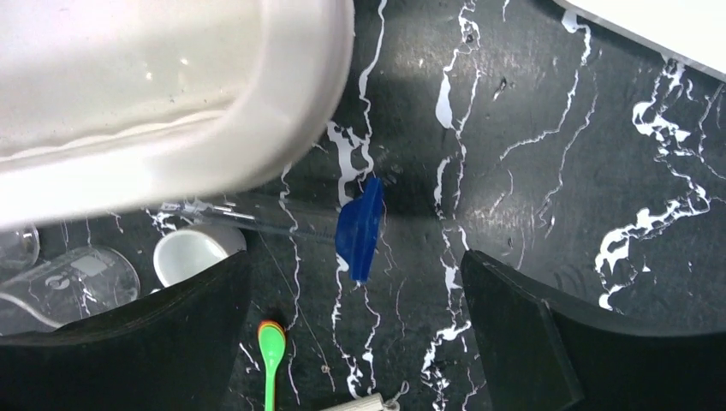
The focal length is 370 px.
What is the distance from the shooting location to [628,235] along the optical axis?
20.4cm

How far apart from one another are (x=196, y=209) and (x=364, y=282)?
0.11 m

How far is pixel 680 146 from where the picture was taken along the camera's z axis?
0.19m

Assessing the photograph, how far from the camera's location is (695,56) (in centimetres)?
16.9

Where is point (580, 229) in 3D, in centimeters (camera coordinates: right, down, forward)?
(12.1, 1.1, 20.7)

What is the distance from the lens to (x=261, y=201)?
0.22 m

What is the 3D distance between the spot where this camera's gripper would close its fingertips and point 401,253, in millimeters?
80

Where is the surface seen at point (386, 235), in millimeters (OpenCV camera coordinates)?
(14, 16, 221)

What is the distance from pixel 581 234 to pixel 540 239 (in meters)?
0.02

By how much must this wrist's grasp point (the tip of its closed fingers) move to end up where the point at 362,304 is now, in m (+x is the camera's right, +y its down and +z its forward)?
(0.007, 0.043, 0.087)

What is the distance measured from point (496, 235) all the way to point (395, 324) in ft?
0.28

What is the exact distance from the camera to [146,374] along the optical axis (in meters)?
0.07

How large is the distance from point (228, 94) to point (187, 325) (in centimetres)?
14.9

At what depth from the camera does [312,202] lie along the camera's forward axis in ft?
0.72

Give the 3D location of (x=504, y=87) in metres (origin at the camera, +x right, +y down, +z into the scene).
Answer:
(0.072, -0.062, 0.189)

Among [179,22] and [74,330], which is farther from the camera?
[179,22]

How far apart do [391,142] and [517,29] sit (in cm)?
8.3

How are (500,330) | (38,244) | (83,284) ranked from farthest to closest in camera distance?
(38,244) → (83,284) → (500,330)

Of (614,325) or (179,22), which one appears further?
(179,22)

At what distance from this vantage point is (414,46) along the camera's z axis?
188 mm

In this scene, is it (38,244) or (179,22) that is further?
(38,244)

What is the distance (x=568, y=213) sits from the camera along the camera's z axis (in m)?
0.20

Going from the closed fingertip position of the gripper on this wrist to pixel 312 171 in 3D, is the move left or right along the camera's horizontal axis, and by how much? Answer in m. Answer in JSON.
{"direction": "left", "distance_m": 0.022}

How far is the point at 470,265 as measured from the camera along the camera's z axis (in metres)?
0.14

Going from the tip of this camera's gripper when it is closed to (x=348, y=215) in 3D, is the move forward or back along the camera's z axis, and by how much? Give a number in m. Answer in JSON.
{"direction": "forward", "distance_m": 0.039}

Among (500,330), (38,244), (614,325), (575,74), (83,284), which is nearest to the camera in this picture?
(614,325)

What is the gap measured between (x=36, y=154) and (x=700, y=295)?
1.329 feet
